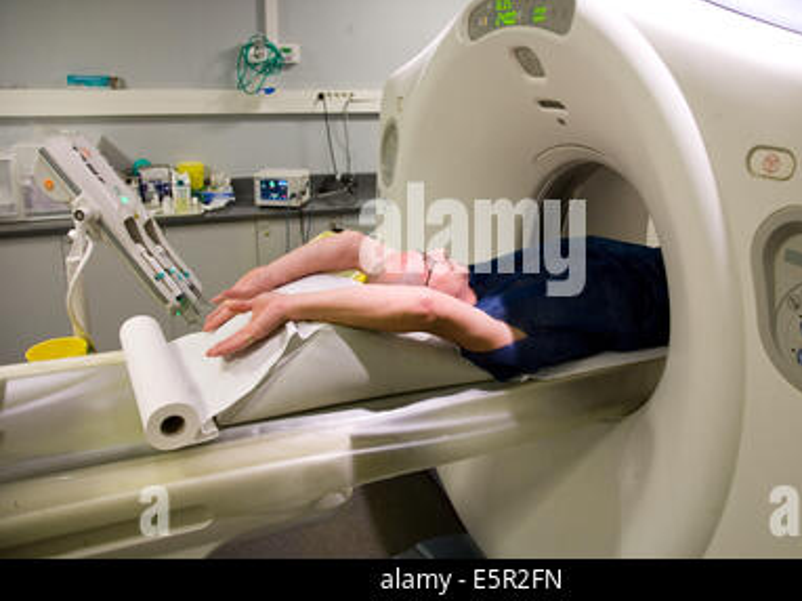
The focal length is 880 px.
Euclidean distance the paper sheet on table at pixel 200,377 to the white paper roll at pixel 164,387 - 0.19m.
